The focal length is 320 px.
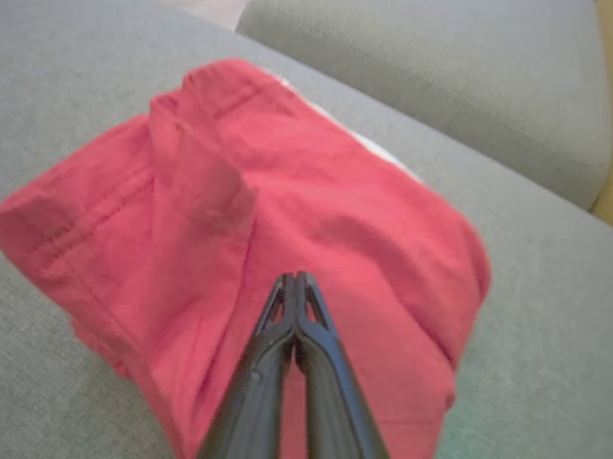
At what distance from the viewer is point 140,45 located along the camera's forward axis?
253 millimetres

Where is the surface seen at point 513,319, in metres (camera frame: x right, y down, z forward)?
(0.117, 0.051, 0.179)

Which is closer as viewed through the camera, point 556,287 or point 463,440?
point 463,440

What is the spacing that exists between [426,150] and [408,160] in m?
0.022

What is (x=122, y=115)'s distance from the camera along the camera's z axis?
23.3cm

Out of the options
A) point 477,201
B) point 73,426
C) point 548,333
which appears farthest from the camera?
point 477,201

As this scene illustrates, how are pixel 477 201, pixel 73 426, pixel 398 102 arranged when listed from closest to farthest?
pixel 73 426
pixel 477 201
pixel 398 102

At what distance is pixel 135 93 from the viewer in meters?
0.252

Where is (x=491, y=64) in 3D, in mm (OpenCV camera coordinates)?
(241, -216, 436)

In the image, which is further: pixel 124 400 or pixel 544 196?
pixel 544 196

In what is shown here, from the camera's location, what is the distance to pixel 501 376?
0.157m

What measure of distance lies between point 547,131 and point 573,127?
0.041m

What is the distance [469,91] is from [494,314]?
0.320 m

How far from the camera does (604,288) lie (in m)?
0.208

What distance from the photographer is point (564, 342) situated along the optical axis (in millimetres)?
176

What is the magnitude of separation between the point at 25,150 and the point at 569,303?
1.193 ft

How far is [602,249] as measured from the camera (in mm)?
234

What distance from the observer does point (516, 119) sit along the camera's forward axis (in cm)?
39.9

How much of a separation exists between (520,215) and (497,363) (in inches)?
4.92

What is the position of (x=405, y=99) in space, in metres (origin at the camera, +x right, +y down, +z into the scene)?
(0.123, -0.162, 0.414)

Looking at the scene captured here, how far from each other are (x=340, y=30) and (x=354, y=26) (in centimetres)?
1.9

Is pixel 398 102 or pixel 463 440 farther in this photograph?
pixel 398 102

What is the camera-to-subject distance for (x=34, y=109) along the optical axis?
0.745 feet
